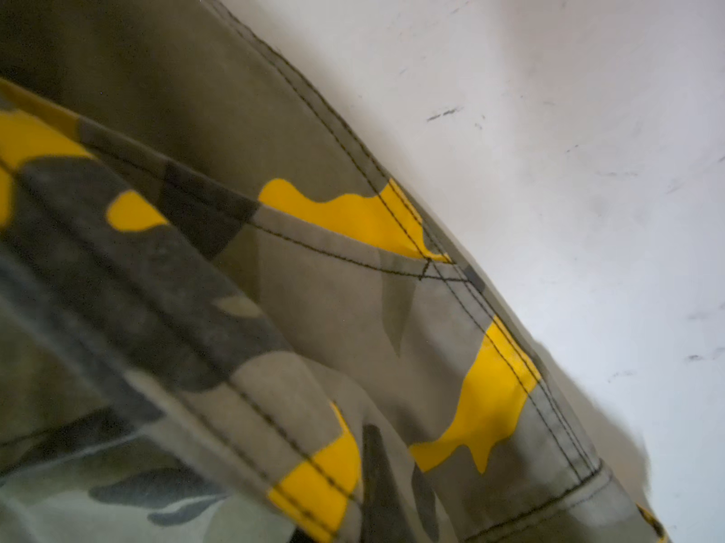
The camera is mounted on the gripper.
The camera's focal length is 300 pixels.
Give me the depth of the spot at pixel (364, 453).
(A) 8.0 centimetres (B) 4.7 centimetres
A
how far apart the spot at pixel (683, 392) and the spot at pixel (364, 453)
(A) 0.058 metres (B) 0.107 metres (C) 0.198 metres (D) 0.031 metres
C
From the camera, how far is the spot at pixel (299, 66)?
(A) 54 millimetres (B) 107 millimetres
B
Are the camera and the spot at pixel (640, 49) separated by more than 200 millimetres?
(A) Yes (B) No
B
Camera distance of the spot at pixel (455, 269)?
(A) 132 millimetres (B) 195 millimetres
A
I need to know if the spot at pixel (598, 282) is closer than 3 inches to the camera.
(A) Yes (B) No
B
